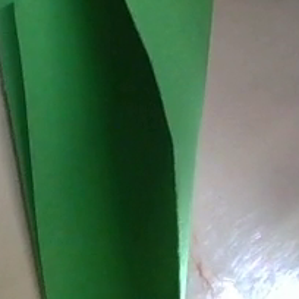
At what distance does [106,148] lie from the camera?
0.280ft

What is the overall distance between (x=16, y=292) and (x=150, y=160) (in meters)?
0.03

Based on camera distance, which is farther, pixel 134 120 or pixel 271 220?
pixel 271 220

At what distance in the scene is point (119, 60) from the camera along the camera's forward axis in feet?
0.28

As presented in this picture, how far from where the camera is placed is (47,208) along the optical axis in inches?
3.19

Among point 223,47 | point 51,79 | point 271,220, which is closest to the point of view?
point 51,79

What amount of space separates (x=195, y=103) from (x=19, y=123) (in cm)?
3.5

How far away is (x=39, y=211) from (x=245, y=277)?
63 mm

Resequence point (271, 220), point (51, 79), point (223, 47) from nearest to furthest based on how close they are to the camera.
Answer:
point (51, 79)
point (223, 47)
point (271, 220)

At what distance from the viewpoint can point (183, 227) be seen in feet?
0.34

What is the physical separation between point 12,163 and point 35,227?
0.01 metres

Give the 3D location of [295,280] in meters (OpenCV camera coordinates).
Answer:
(0.037, 0.033, 0.147)

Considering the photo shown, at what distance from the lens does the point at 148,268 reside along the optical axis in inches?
3.52

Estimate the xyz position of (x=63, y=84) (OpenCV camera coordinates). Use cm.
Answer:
(-1.2, -0.9, 7.9)

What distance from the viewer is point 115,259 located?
3.50 inches

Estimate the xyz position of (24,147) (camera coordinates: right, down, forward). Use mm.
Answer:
(-17, 0, 78)

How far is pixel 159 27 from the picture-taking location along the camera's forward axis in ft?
0.29

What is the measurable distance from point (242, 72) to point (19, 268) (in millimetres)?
60

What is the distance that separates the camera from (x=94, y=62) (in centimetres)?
8.2

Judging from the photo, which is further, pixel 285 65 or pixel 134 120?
pixel 285 65

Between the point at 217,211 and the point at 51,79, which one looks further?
the point at 217,211

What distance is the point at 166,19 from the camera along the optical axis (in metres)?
0.09

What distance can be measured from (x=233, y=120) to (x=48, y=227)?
49 millimetres
